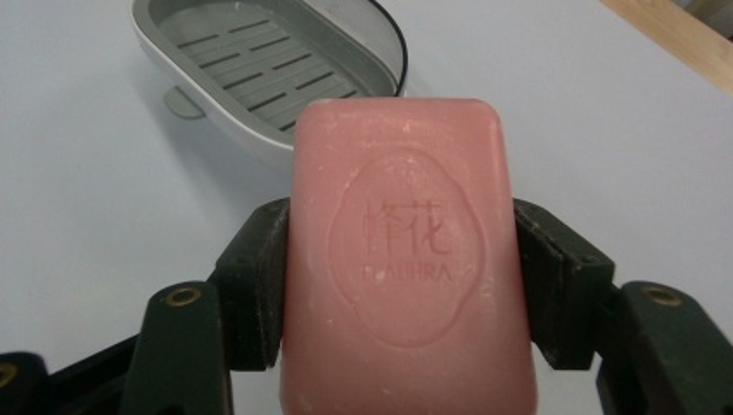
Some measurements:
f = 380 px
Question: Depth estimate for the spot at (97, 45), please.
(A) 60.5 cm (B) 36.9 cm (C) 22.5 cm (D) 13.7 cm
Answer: C

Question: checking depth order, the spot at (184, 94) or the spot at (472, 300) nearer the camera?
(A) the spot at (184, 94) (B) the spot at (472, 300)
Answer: B

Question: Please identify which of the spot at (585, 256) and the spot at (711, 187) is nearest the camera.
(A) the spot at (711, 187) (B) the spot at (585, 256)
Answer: B

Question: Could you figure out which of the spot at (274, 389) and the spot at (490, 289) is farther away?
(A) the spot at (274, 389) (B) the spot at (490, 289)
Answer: A

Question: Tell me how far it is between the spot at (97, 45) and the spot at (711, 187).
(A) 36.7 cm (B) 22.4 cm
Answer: A

